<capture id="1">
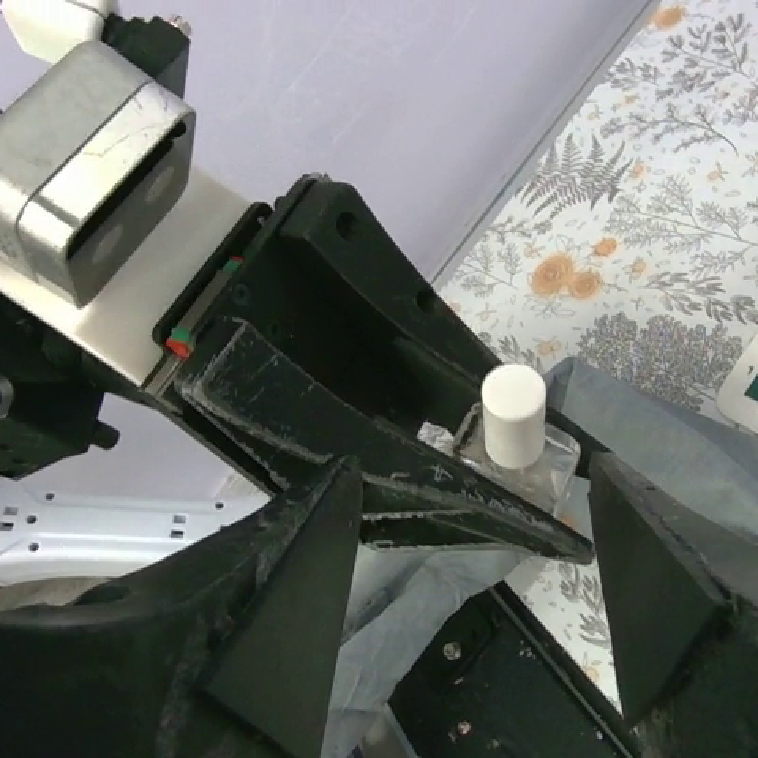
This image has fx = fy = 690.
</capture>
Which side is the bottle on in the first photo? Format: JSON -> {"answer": "right"}
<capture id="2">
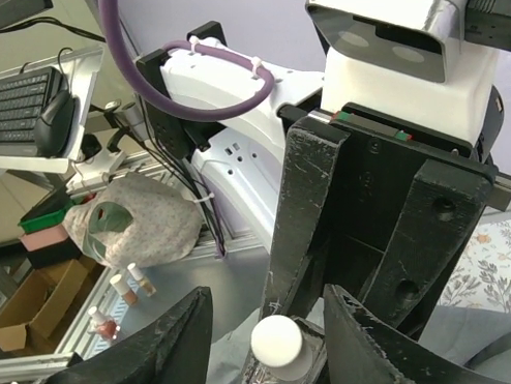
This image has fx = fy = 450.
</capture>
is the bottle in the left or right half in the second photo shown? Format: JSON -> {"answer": "left"}
